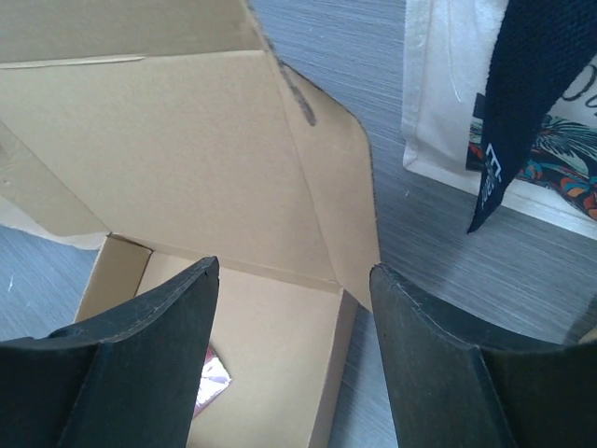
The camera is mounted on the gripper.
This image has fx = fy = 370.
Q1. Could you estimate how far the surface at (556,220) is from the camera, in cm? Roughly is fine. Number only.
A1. 29

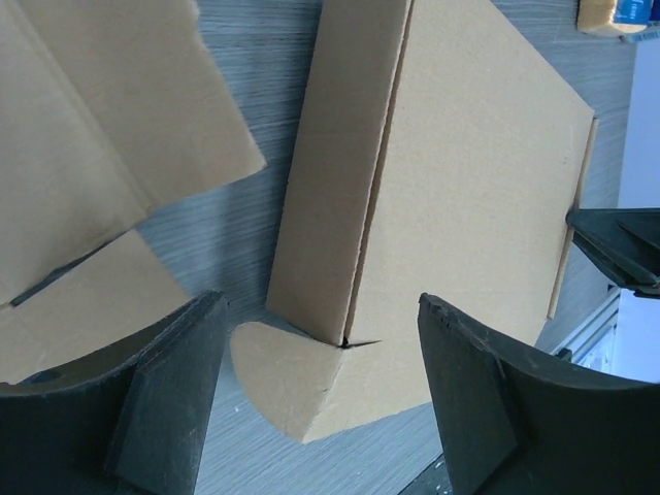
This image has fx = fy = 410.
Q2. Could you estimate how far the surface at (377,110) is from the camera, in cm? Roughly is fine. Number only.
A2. 18

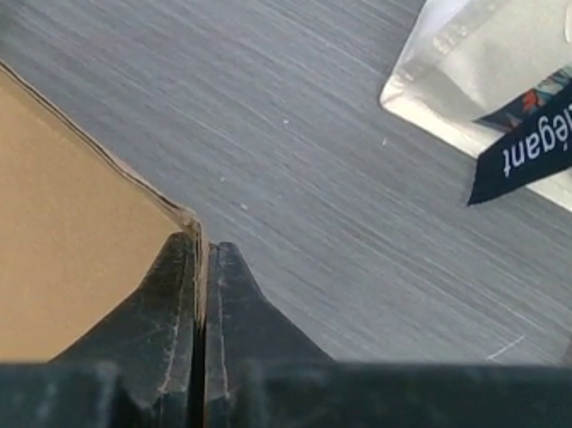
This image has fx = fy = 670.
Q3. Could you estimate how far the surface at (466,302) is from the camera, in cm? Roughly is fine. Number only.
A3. 42

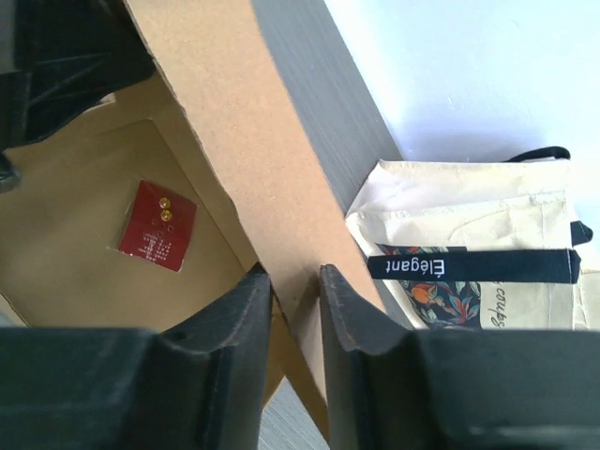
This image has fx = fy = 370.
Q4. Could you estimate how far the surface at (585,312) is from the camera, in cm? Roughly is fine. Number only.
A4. 53

